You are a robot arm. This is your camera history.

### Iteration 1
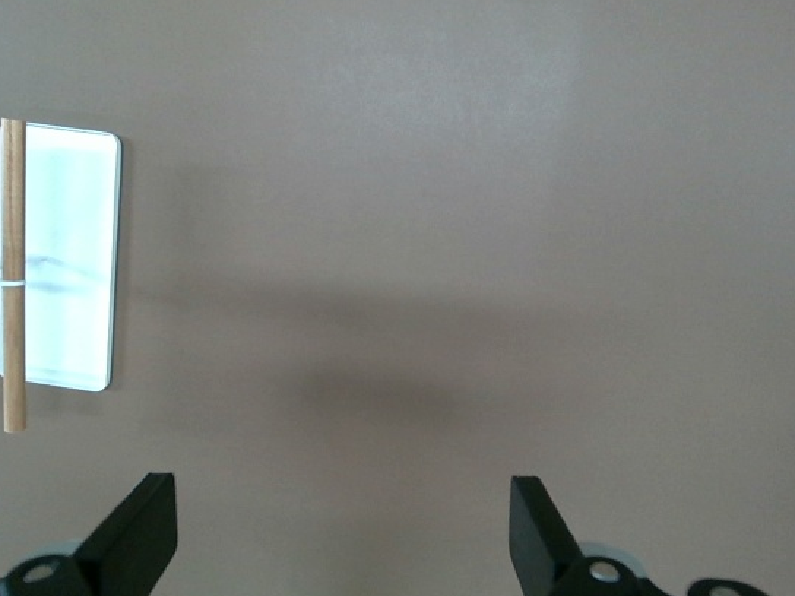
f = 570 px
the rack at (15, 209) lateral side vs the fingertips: left

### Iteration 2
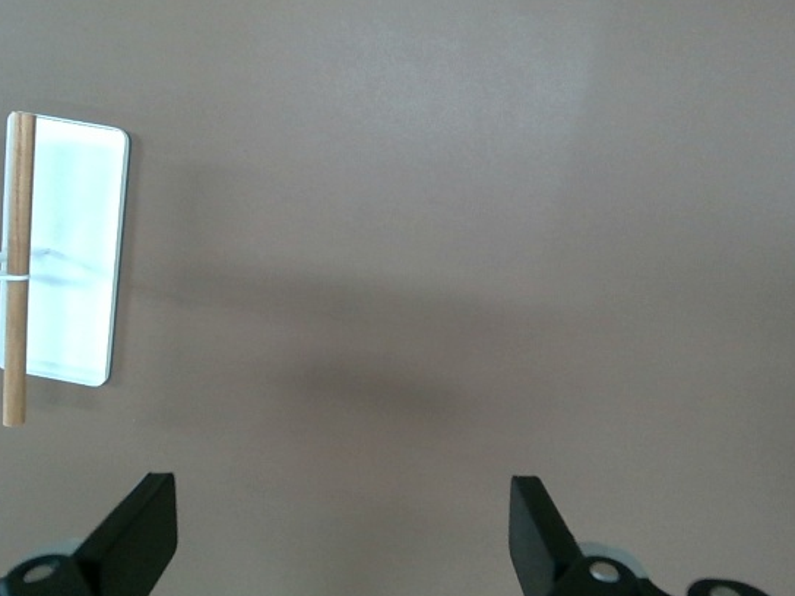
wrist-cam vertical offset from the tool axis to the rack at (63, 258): 4 cm up
